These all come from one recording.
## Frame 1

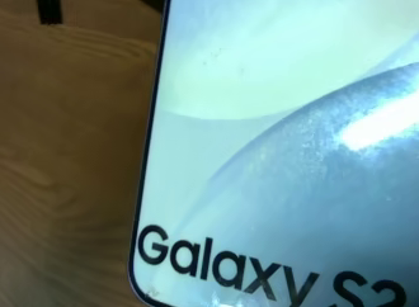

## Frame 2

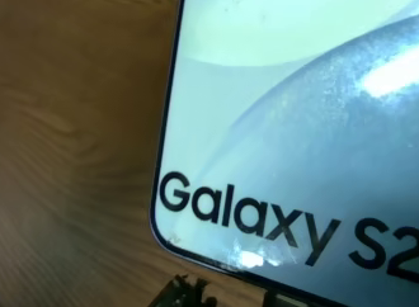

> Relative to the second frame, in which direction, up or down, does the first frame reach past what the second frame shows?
Up
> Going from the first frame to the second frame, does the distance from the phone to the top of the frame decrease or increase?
Decrease
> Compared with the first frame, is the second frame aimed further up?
No
